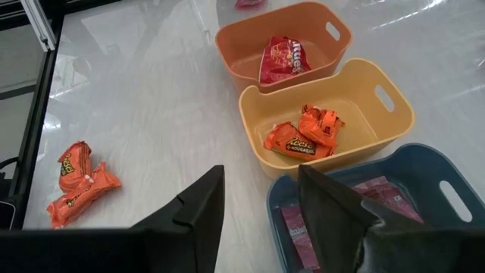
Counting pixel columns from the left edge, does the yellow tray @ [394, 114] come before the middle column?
No.
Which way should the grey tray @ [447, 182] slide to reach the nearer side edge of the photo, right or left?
Right.
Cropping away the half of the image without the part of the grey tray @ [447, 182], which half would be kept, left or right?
Right.
